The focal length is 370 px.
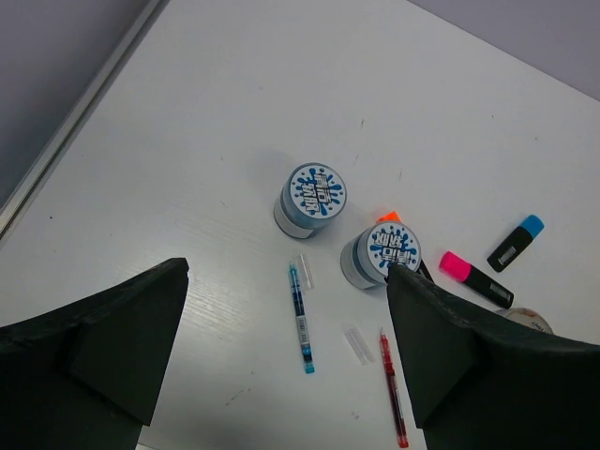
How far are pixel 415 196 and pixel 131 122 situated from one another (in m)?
0.36

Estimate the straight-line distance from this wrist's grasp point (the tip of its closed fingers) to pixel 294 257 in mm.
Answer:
269

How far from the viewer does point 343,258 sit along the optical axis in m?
0.42

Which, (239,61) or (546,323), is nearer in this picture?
(546,323)

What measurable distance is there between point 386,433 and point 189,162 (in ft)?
1.20

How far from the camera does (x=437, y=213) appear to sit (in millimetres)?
485

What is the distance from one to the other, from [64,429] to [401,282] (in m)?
0.10

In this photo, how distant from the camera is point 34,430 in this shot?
0.227ft

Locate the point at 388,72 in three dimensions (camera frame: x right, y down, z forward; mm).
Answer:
(129, -228, 536)

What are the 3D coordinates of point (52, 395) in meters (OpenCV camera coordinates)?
(-0.048, 0.032, 0.070)

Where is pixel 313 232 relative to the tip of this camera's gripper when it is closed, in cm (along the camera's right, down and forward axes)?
(2.1, -1.3, 25.4)

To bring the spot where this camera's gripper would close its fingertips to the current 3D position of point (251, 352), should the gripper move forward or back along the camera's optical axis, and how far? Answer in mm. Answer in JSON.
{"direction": "forward", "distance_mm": 228}

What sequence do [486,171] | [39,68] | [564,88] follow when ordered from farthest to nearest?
[564,88], [486,171], [39,68]

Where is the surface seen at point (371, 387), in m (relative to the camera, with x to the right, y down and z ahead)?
(0.078, 0.173, 0.398)

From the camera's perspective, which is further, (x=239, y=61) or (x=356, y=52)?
(x=356, y=52)

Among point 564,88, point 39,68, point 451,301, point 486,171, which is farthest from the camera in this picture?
point 564,88

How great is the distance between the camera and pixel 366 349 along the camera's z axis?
40.8 centimetres

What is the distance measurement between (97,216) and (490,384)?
397 mm

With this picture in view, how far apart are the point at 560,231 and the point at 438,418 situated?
558 millimetres

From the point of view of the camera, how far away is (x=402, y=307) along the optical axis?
127 millimetres

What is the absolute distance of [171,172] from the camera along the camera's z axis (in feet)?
1.35

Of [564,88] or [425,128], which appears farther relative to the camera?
[564,88]

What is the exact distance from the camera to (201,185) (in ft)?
1.36

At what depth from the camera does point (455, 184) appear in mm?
506

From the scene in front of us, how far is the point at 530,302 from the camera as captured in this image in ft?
1.58

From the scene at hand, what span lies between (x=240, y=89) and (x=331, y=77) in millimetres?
130

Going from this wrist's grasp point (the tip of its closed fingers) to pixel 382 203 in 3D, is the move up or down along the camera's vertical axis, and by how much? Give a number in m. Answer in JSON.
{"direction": "up", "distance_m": 0.048}
